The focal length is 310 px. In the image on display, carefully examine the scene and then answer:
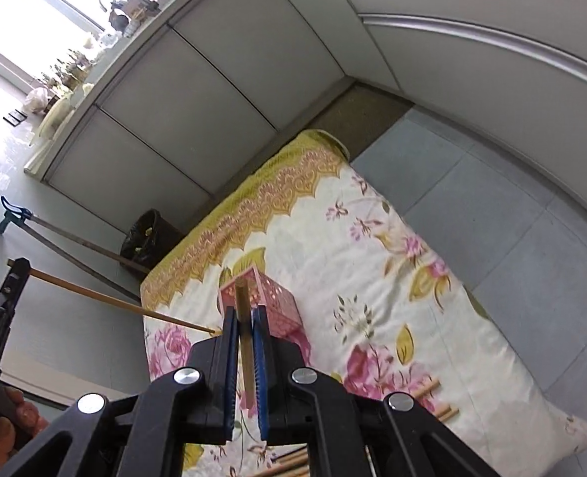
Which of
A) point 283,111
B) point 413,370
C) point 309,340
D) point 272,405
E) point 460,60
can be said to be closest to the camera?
point 272,405

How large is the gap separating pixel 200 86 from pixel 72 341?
98.0cm

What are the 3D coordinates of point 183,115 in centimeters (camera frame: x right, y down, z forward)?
(-40.9, -47.6, 106.3)

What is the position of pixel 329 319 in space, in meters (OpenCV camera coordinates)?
(0.055, 0.118, 0.441)

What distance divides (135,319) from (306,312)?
2.497 ft

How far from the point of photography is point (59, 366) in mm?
569

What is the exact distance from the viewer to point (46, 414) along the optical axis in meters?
0.384

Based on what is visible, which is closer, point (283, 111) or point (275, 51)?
point (275, 51)

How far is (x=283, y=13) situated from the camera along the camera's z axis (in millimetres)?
956

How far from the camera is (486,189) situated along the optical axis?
27.67 inches

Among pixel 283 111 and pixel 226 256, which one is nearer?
pixel 226 256

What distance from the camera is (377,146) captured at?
3.336 ft

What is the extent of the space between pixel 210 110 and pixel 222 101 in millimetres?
60

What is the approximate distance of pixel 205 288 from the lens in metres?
0.632

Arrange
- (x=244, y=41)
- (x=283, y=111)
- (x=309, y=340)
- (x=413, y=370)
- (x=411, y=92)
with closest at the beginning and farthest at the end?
(x=413, y=370) → (x=309, y=340) → (x=411, y=92) → (x=244, y=41) → (x=283, y=111)

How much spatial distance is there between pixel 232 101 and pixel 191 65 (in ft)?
0.732

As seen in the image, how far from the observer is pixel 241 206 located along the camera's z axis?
27.78 inches

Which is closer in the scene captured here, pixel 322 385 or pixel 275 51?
pixel 322 385

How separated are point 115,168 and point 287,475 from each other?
118.7 centimetres

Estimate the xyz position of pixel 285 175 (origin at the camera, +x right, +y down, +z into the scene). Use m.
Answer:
(-0.015, -0.138, 0.666)

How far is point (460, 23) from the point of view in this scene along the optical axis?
0.436 meters

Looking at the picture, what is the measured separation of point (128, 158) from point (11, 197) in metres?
0.502

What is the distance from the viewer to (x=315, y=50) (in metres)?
1.096
